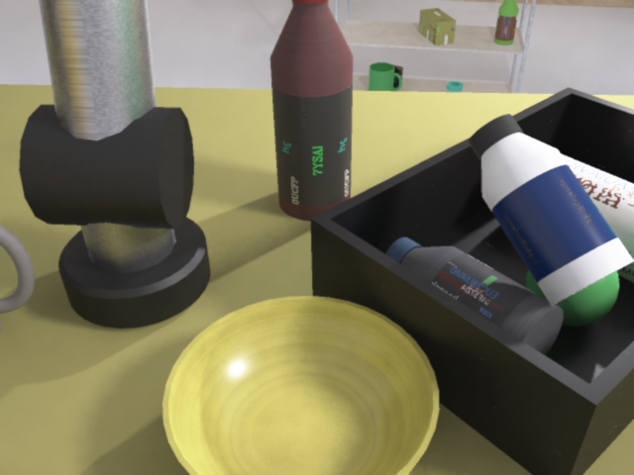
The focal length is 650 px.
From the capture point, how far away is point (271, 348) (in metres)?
0.405

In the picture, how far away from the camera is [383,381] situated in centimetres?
38.5

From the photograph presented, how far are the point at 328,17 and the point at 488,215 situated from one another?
209 mm

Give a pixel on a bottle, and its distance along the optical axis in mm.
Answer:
[545, 211], 358 mm

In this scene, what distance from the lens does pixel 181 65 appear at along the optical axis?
2562mm

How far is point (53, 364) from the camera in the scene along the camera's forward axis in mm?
419

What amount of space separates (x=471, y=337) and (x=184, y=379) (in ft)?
0.525

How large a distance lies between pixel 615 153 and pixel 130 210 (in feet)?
1.331

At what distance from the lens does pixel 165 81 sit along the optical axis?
2.439 meters

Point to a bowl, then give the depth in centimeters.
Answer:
(301,393), 39.2 centimeters

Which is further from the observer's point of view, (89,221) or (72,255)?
(72,255)

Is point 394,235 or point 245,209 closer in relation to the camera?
point 394,235

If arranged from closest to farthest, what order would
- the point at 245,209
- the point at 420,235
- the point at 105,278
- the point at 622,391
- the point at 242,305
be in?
the point at 622,391 → the point at 105,278 → the point at 242,305 → the point at 420,235 → the point at 245,209

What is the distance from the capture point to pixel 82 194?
1.281 ft

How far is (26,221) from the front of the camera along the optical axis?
0.550 meters

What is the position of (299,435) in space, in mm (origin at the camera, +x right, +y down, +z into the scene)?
(-10, 113, 367)

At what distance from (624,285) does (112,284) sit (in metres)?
0.360

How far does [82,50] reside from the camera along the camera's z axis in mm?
365

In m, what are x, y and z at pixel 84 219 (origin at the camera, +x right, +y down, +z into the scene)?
(-0.146, -0.012, 0.407)
